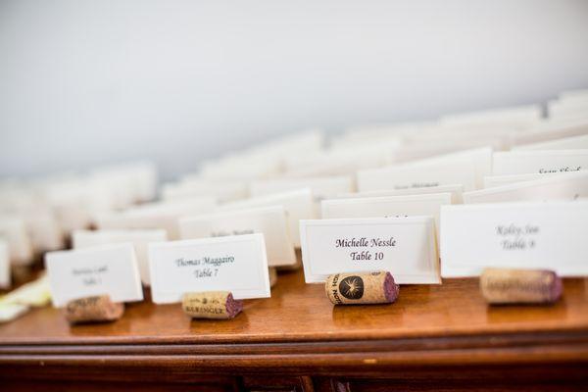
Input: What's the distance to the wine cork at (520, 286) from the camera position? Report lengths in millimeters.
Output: The depth is 476 millimeters.
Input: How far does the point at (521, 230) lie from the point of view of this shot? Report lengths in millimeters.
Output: Around 483 millimeters.
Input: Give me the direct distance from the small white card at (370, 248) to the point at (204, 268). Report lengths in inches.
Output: About 4.5 inches, straight-line.
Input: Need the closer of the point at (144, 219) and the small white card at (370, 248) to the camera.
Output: the small white card at (370, 248)
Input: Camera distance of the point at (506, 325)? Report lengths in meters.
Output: It's roughly 0.463 meters from the lens.
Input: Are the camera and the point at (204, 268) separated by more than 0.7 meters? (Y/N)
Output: N
